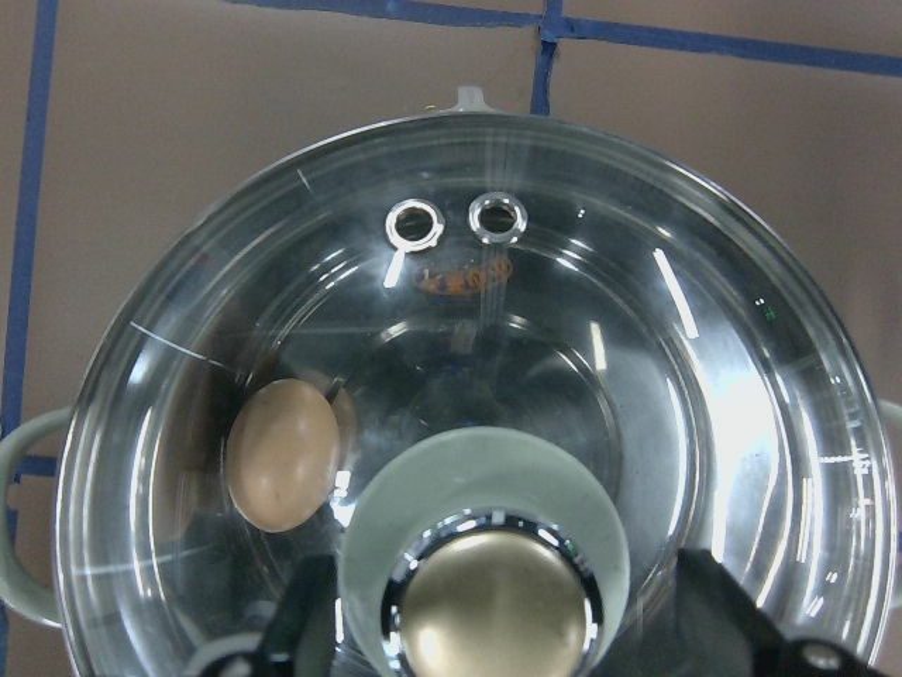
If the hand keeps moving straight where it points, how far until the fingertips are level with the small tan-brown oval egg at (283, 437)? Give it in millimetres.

88

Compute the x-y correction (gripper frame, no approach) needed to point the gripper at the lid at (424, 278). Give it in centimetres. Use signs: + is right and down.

[-2.4, -7.0]

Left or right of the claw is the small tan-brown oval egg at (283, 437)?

left

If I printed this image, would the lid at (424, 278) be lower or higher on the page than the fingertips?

higher

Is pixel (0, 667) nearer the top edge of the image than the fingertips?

no

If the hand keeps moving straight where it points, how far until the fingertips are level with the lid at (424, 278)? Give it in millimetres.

105

